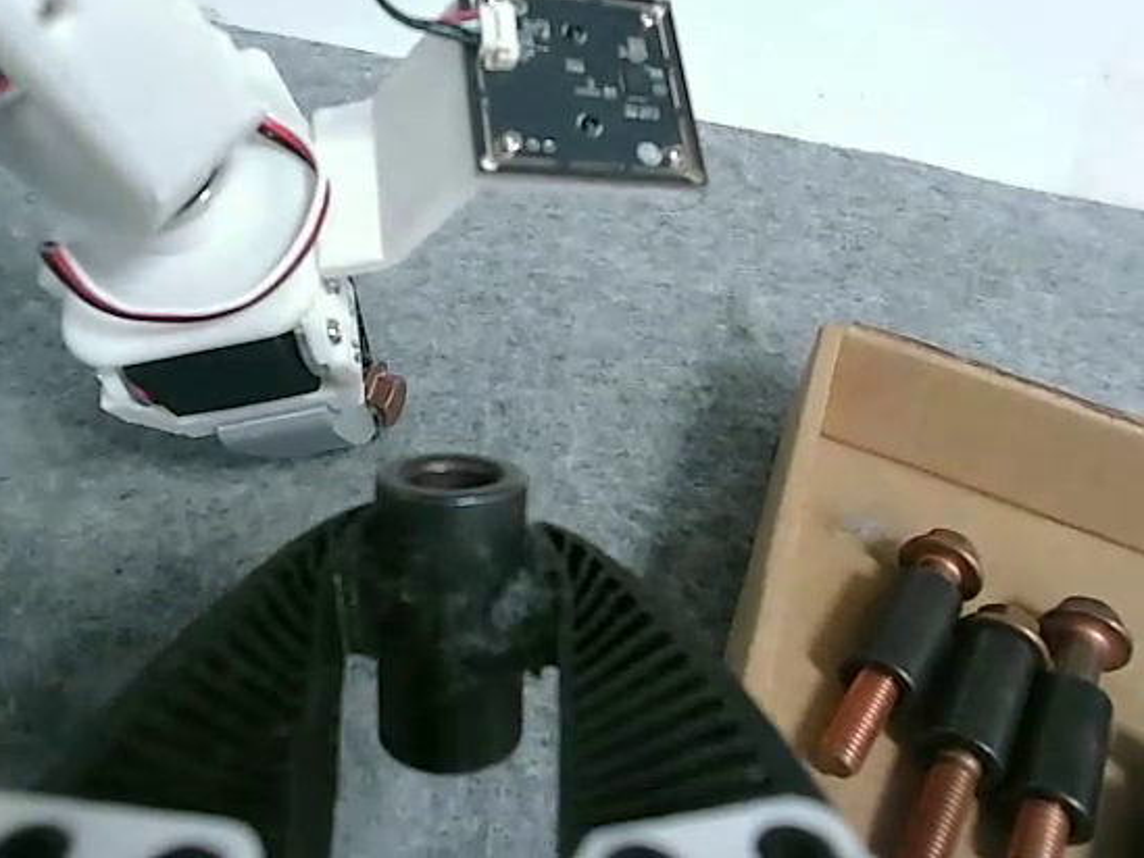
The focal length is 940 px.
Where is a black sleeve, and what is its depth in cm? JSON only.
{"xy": [449, 629], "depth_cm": 10.7}
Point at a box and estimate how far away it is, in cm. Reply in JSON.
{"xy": [853, 388], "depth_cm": 27.0}
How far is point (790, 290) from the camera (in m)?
0.35
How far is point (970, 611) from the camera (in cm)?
24.2
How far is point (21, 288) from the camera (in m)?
0.28
